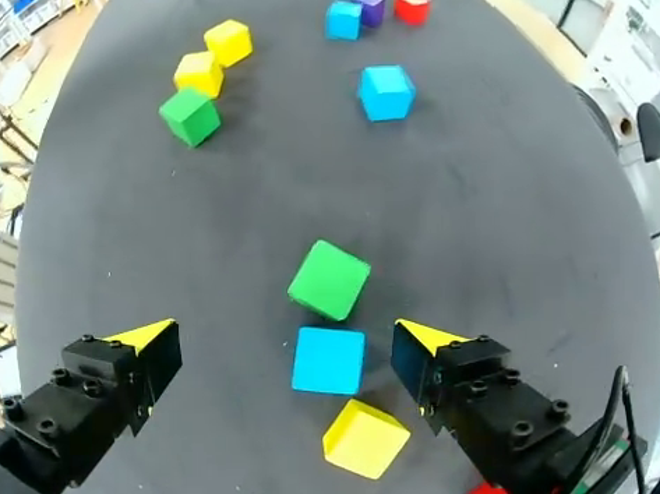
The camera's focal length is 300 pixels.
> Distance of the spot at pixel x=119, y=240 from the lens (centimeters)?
16.8
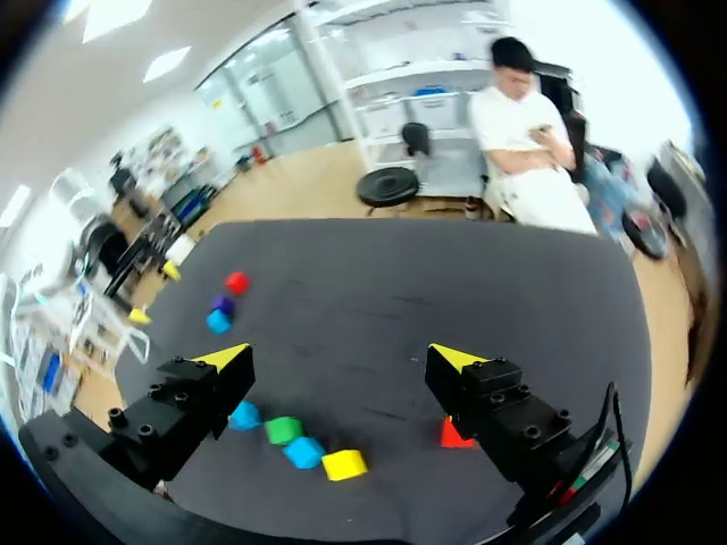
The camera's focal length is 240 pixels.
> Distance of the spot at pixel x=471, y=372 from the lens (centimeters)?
6.7
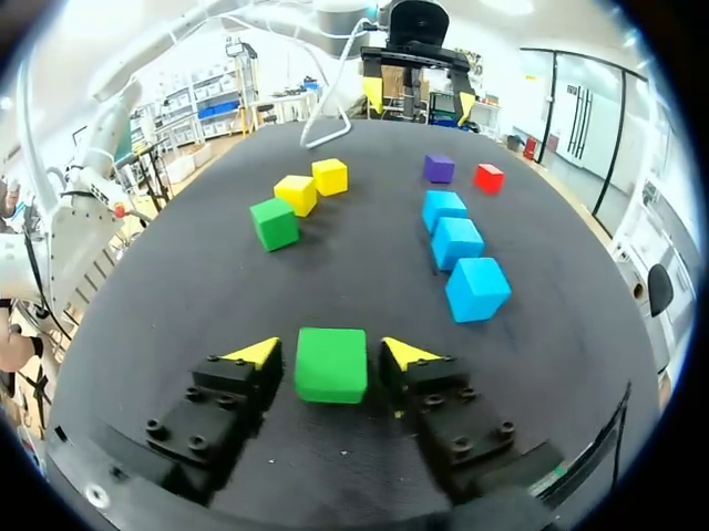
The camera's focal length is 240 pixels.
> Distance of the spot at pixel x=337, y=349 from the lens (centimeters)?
9.4
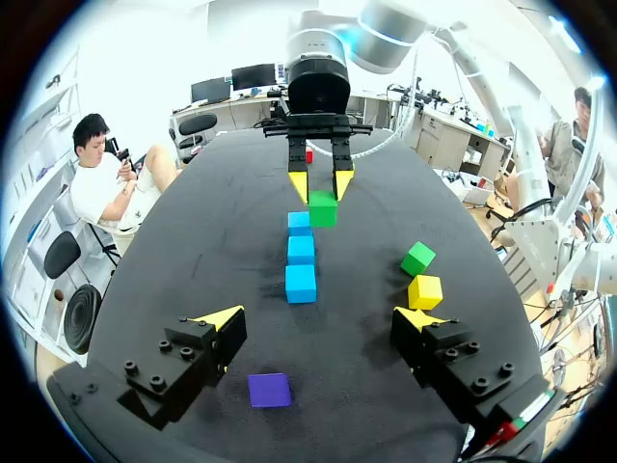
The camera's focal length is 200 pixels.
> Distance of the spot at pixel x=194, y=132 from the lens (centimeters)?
121.1
